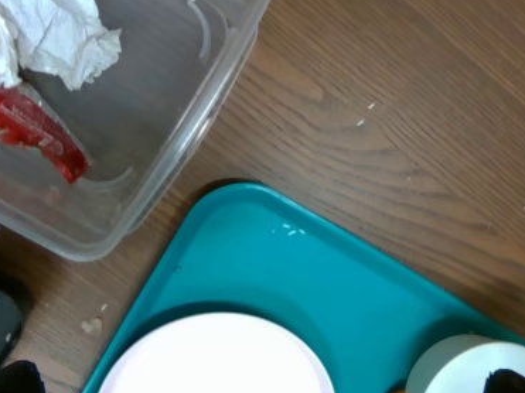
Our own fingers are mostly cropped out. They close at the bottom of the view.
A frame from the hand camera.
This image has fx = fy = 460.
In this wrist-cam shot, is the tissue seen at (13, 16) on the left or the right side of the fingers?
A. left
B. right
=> A
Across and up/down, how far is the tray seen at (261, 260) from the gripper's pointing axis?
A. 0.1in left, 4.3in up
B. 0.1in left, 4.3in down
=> B
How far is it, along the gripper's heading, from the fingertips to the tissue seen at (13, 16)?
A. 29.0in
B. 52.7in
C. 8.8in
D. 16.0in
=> C
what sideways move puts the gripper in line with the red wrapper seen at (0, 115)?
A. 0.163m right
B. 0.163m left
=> B
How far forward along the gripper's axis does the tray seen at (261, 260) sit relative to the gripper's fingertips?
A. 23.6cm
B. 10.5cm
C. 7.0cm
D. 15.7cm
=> A
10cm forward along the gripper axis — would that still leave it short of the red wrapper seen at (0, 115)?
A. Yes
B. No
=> A
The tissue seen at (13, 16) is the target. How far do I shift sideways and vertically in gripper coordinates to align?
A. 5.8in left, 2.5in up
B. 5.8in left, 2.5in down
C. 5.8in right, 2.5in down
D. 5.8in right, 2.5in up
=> A
